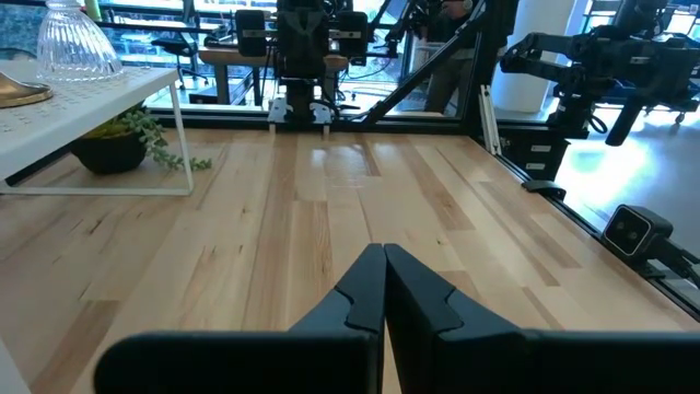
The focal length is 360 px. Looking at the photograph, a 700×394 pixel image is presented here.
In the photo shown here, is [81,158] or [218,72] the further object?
[218,72]

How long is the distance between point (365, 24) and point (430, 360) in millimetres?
551

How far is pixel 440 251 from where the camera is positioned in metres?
0.389

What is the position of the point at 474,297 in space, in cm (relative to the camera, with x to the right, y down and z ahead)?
(11.3, 8.9, 32.7)

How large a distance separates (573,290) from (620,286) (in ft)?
0.183

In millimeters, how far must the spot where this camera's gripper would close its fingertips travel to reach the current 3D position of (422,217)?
354

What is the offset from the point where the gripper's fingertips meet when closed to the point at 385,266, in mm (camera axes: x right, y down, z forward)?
(-2, -3, -22)

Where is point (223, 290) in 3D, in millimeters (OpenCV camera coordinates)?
(-114, 80, 314)

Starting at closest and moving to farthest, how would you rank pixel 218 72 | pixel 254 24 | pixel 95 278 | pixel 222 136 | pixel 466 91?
pixel 95 278 → pixel 254 24 → pixel 222 136 → pixel 466 91 → pixel 218 72

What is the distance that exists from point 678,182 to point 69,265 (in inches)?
144.39

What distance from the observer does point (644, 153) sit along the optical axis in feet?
10.674

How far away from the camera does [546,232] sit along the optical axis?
436 millimetres

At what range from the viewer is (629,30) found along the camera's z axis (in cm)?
63.6

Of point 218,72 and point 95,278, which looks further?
point 218,72

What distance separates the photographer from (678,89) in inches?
23.31

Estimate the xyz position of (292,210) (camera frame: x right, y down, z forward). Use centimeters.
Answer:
(-7.6, 1.2, 44.9)

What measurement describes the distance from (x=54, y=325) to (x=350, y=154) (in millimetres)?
466

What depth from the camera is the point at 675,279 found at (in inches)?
13.78

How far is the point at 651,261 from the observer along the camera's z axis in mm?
376

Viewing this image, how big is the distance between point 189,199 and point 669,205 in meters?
3.016

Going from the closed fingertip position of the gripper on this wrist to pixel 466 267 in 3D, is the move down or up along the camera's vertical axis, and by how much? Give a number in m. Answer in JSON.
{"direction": "down", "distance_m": 0.050}

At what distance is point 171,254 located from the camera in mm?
355

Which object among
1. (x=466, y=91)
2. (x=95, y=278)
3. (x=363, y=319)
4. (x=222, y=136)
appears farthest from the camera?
(x=466, y=91)

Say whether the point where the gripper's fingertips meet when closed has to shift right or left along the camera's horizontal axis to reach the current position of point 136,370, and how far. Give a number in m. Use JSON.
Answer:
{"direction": "left", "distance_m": 0.032}

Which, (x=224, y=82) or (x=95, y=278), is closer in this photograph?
(x=95, y=278)

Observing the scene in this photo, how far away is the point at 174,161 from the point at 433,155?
437mm

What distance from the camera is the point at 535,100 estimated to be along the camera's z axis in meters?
3.727
